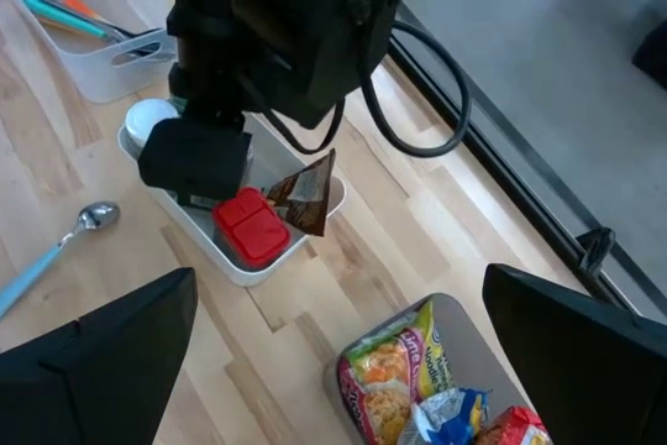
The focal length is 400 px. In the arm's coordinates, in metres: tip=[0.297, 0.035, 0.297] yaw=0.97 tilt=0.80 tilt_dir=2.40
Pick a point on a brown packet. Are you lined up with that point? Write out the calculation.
Brown packet: at (297, 195)
Going straight down, the gripper lands at: (277, 372)
Gap right in the picture ~ 0.009 m
Gap up in the picture ~ 0.162 m
Picture right, in the arm's axes = (cos(yaw), sin(yaw)) = (cos(0.97), sin(0.97)) = (0.565, 0.825)
Picture up, in the arm's axes = (-sin(yaw), cos(yaw)) = (-0.825, 0.565)
Move = gap right * picture right + gap up * picture up = 0.009 * (0.565, 0.825) + 0.162 * (-0.825, 0.565) = (-0.129, 0.099) m
New position = tip + move = (0.297, 0.035) + (-0.129, 0.099) = (0.168, 0.134) m
Length of the move = sqrt((-0.129)**2 + 0.099**2) = 0.163 m
Lined up (within 0.02 m)? 0.163 >= 0.02, so no
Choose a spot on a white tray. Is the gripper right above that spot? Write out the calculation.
White tray: at (274, 165)
Going straight down, the gripper lands at: (277, 372)
Gap right in the picture ~ -0.013 m
Gap up in the picture ~ 0.222 m
Picture right, in the arm's axes = (cos(yaw), sin(yaw)) = (cos(0.97), sin(0.97)) = (0.565, 0.825)
Picture up, in the arm's axes = (-sin(yaw), cos(yaw)) = (-0.825, 0.565)
Move = gap right * picture right + gap up * picture up = -0.013 * (0.565, 0.825) + 0.222 * (-0.825, 0.565) = (-0.190, 0.115) m
New position = tip + move = (0.297, 0.035) + (-0.190, 0.115) = (0.107, 0.150) m
Length of the move = sqrt((-0.190)**2 + 0.115**2) = 0.222 m
Lined up (within 0.02 m)? 0.222 >= 0.02, so no
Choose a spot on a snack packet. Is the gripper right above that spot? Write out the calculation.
Snack packet: at (393, 370)
Going straight down, the gripper lands at: (277, 372)
Gap right in the picture ~ 0.089 m
Gap up in the picture ~ -0.002 m
Picture right, in the arm's axes = (cos(yaw), sin(yaw)) = (cos(0.97), sin(0.97)) = (0.565, 0.825)
Picture up, in the arm's axes = (-sin(yaw), cos(yaw)) = (-0.825, 0.565)
Move = gap right * picture right + gap up * picture up = 0.089 * (0.565, 0.825) + (-0.002) * (-0.825, 0.565) = (0.052, 0.072) m
New position = tip + move = (0.297, 0.035) + (0.052, 0.072) = (0.349, 0.107) m
Length of the move = sqrt(0.052**2 + 0.072**2) = 0.089 m
Lined up (within 0.02 m)? 0.089 >= 0.02, so no
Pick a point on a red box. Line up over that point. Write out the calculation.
Red box: at (253, 229)
Going straight down, the gripper lands at: (277, 372)
Gap right in the picture ~ -0.030 m
Gap up in the picture ~ 0.111 m
Picture right, in the arm's axes = (cos(yaw), sin(yaw)) = (cos(0.97), sin(0.97)) = (0.565, 0.825)
Picture up, in the arm's axes = (-sin(yaw), cos(yaw)) = (-0.825, 0.565)
Move = gap right * picture right + gap up * picture up = -0.030 * (0.565, 0.825) + 0.111 * (-0.825, 0.565) = (-0.109, 0.038) m
New position = tip + move = (0.297, 0.035) + (-0.109, 0.038) = (0.188, 0.073) m
Length of the move = sqrt((-0.109)**2 + 0.038**2) = 0.115 m
Lined up before moving (within 0.02 m)? 0.115 >= 0.02, so no
